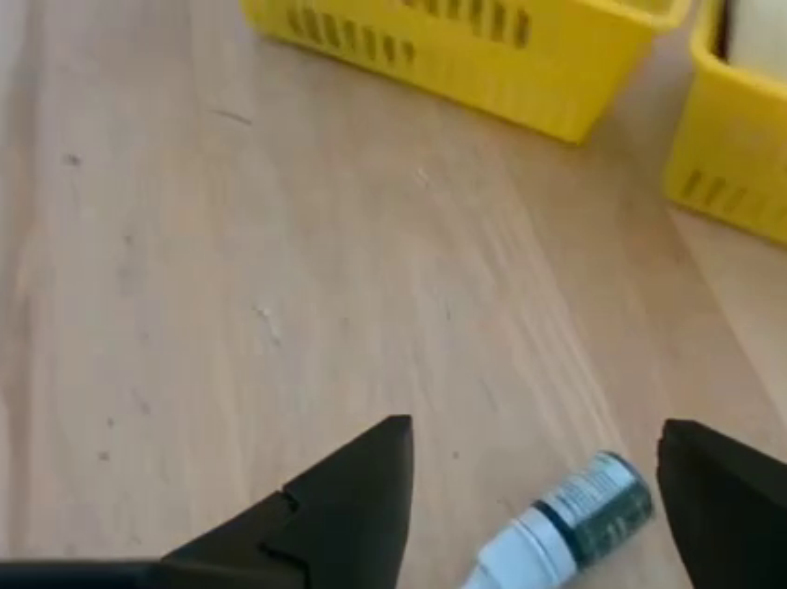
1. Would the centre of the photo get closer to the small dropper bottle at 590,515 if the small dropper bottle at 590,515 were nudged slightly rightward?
no
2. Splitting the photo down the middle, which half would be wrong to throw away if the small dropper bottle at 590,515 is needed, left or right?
right
